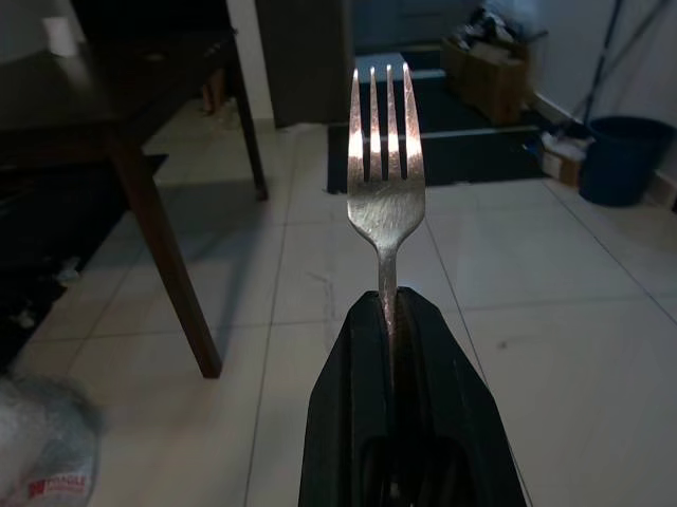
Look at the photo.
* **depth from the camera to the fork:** 123 millimeters
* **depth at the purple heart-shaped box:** no purple heart-shaped box in view
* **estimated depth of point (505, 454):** 67 millimeters
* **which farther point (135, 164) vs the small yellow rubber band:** can't see any small yellow rubber band
